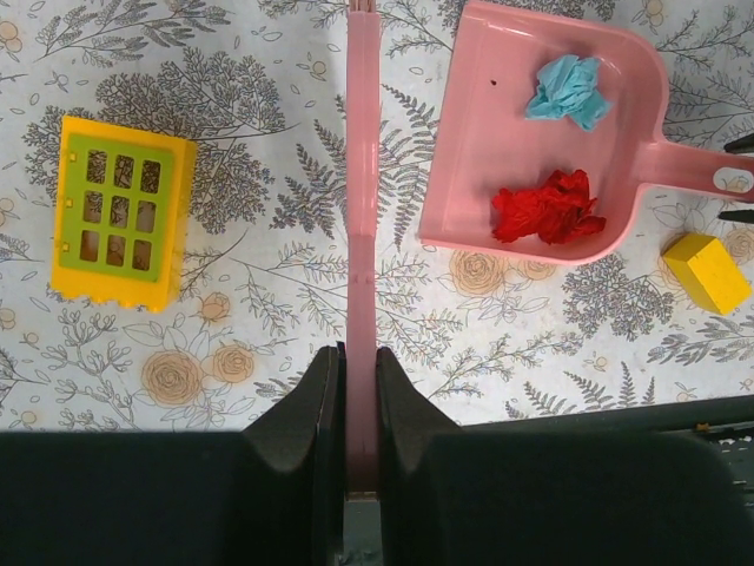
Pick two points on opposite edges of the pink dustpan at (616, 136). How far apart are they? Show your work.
Physical size ≈ 13.4 cm
Endpoints: (593, 260), (636, 35)
Size in pixels = √((636 - 593)² + (260 - 35)²) = 229 px
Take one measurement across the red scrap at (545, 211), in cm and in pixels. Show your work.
Physical size ≈ 6.1 cm
Endpoints: (496, 228), (589, 197)
Size in pixels = √((589 - 496)² + (228 - 197)²) = 98 px
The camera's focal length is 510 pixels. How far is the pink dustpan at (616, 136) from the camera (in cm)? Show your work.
Depth = focal length × physical size / size in pixels = 510 × 13.4 / 229 = 29.8 cm
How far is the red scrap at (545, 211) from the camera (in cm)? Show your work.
Depth = focal length × physical size / size in pixels = 510 × 6.1 / 98 = 31.7 cm
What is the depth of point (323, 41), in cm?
29.9
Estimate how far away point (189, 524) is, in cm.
3.2
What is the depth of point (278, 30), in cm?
29.6
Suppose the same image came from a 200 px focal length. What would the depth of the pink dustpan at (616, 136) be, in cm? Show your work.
Depth = focal length × physical size / size in pixels = 200 × 13.4 / 229 = 11.7 cm
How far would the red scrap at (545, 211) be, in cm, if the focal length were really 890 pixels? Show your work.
Depth = focal length × physical size / size in pixels = 890 × 6.1 / 98 = 55.4 cm
